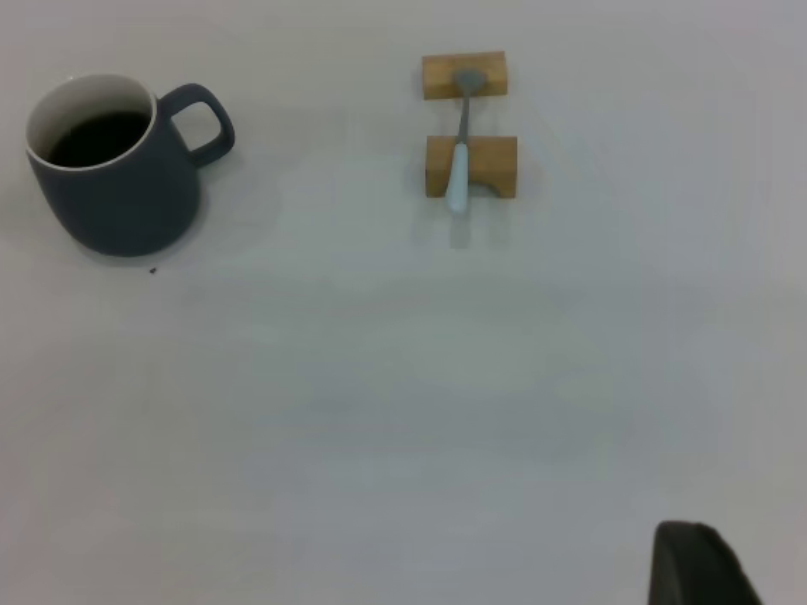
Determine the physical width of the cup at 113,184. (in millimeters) 108
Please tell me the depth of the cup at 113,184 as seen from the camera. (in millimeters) 514
